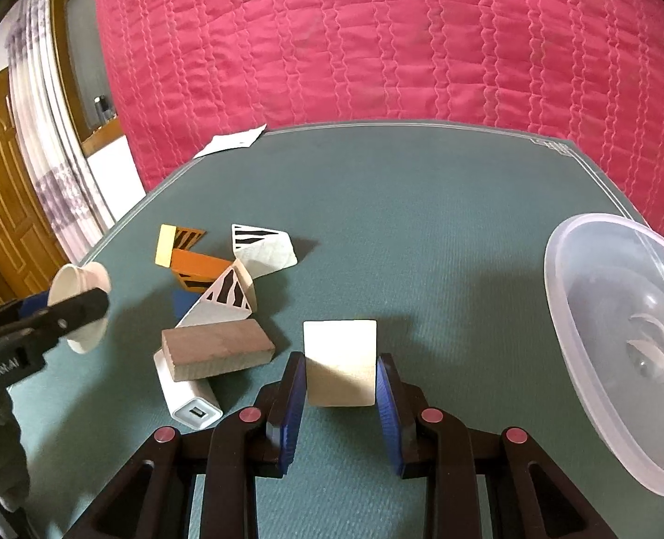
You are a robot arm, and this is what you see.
Guess how far point (465, 55) is from the lens.
Answer:
383 mm
Estimate how far from the lens point (379, 292) is.
Answer:
185 mm
How far off is point (247, 221) from whoever took this picture?
Answer:
282 mm
how far away is point (578, 255) from the camera in this shot
Answer:
144 mm
What's the distance from my viewpoint to point (342, 290)?
Answer:
191 mm
Checking: how far is point (484, 152) from my camera right now?
Answer:
336 mm
